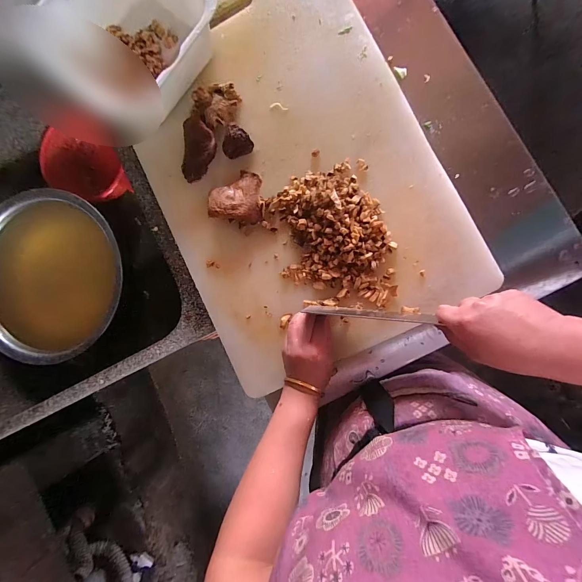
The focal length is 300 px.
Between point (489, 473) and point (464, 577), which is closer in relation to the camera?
point (464, 577)

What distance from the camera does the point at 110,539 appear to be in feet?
3.195

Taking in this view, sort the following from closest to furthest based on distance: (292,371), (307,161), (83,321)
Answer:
(292,371) → (307,161) → (83,321)

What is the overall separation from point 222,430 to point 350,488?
1.221 meters

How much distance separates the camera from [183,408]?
4.313 feet

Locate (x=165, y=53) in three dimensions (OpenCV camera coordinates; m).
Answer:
(-0.194, -0.368, 0.458)

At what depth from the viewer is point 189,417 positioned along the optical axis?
4.310 feet

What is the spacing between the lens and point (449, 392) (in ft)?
1.151

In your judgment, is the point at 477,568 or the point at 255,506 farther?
the point at 255,506

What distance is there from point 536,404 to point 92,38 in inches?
68.98

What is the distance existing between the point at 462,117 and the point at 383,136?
117 mm

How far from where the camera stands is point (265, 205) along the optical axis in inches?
17.12

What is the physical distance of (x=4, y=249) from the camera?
617 millimetres

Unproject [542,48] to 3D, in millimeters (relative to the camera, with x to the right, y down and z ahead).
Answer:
(1043, -1005, 1224)

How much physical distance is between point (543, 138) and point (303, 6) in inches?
58.03

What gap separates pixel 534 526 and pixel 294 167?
444 millimetres

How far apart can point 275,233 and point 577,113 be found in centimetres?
155.9

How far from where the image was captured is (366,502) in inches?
8.89

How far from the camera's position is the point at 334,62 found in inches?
17.22

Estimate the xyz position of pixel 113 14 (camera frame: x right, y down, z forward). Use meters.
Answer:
(-0.280, -0.438, 0.467)

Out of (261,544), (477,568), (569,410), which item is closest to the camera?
(477,568)

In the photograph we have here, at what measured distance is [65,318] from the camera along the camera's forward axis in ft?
2.408

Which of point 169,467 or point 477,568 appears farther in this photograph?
point 169,467
